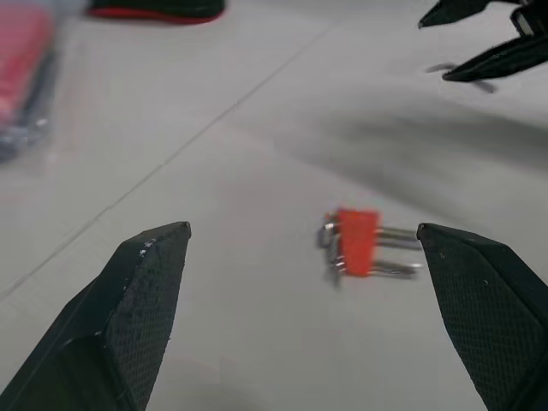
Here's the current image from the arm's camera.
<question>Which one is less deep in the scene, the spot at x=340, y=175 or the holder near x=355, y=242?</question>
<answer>The holder near x=355, y=242</answer>
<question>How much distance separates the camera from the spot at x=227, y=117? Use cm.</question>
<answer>Around 30.6 cm</answer>
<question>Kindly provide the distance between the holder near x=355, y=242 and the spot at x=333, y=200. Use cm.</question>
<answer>Around 3.9 cm</answer>
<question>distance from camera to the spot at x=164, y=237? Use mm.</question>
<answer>Around 83 mm</answer>
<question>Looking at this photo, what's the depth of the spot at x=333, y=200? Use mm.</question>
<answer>Around 236 mm</answer>
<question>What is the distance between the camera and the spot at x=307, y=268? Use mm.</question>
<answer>Around 200 mm</answer>
